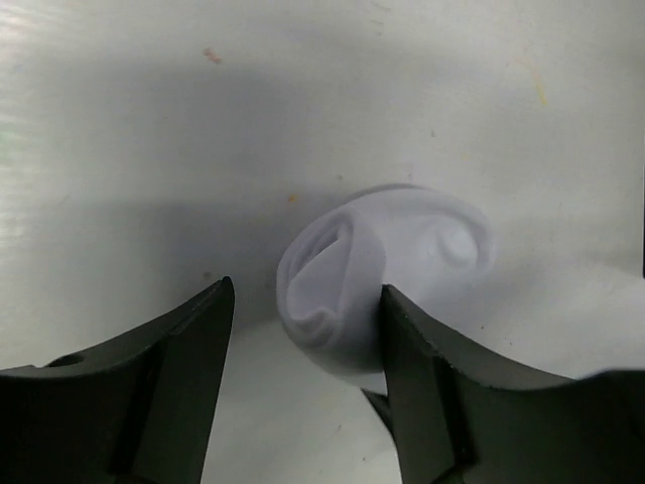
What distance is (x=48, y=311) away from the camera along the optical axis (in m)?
0.127

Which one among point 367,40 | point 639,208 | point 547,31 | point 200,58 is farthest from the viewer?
point 639,208

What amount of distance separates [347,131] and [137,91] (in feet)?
0.246

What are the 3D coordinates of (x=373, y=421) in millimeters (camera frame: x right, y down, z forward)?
(30, 102, 226)

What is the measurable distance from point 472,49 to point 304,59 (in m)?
0.079

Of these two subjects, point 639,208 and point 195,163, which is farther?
point 639,208

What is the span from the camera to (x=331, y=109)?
0.148 meters

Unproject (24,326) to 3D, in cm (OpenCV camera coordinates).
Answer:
(-9.5, 2.6, 12.5)

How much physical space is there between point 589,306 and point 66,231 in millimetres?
340

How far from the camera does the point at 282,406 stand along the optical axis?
0.189 metres

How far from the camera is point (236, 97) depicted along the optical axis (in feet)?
0.429

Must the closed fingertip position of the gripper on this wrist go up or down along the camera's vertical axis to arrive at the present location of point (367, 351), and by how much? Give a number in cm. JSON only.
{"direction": "down", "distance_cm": 2.1}

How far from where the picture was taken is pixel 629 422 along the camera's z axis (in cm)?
3.4

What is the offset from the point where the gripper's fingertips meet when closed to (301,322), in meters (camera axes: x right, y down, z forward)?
(-0.001, 0.010, -0.011)

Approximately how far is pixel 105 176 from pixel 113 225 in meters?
0.016

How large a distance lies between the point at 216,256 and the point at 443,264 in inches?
4.35

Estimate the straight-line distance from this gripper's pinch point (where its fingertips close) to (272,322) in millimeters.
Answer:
29

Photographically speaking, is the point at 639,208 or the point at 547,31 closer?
the point at 547,31

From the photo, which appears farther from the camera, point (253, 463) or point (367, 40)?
point (253, 463)

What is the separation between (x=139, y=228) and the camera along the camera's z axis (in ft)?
0.430

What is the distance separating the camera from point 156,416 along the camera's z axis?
8.3 centimetres

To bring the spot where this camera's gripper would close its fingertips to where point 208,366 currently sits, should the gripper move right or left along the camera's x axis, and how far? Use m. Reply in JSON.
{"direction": "left", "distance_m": 0.028}

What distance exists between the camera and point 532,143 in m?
0.206

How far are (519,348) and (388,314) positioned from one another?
19.0cm

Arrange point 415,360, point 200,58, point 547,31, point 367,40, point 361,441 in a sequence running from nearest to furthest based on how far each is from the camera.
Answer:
point 415,360, point 200,58, point 367,40, point 547,31, point 361,441

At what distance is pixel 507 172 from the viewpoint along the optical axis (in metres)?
0.205

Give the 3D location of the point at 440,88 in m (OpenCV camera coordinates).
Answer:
(0.051, -0.067, 0.168)
